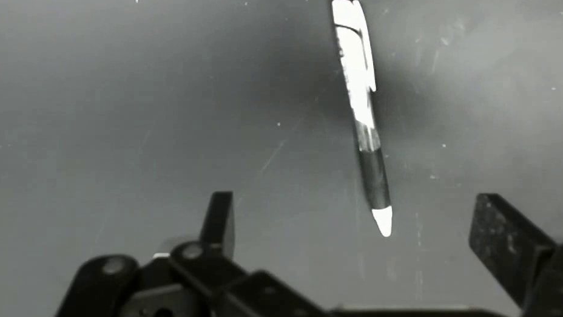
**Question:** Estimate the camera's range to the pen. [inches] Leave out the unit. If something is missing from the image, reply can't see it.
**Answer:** 8.9

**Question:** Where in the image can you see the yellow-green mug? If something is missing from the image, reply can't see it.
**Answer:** can't see it

